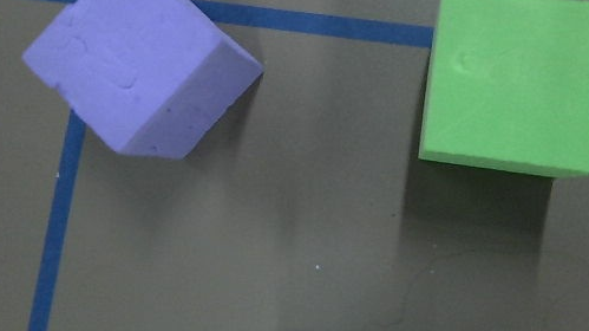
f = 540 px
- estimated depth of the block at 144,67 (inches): 8
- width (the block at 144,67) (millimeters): 76
